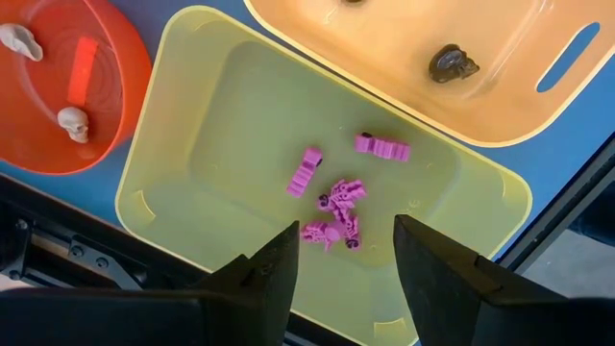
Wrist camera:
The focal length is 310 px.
Operator: Check whether the cream skull at x=71, y=115 sits less than 30 cm away from the jaw tips.
Robot: yes
Operator: Check whether the yellow tray at x=244, y=104 sits less than 5.9 cm away from the jaw tips.
Robot: no
